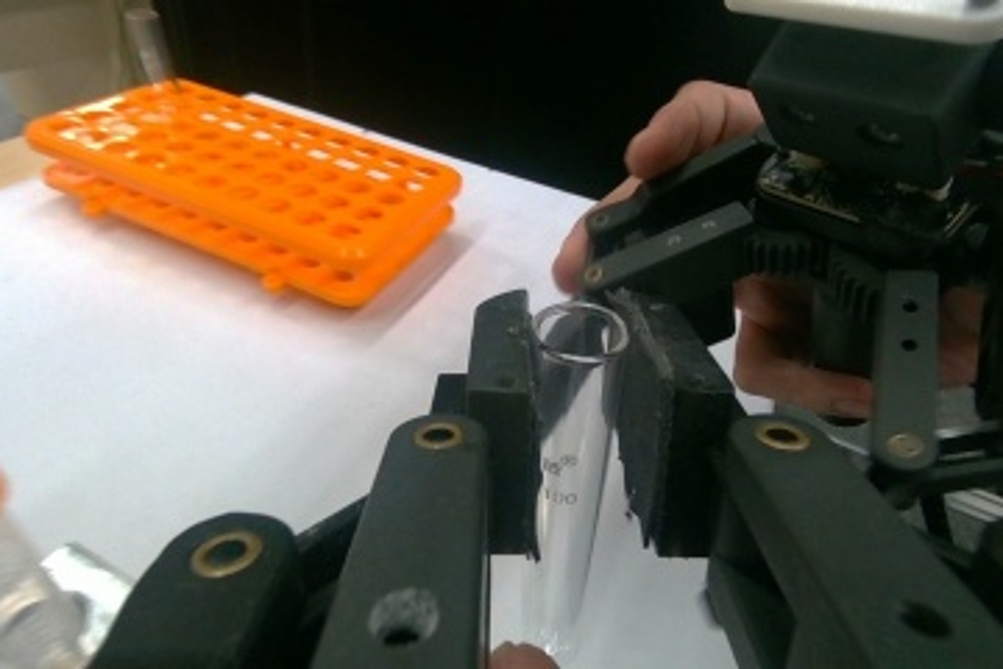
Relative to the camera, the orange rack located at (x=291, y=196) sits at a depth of 34 cm.
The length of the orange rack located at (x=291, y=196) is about 25 cm.
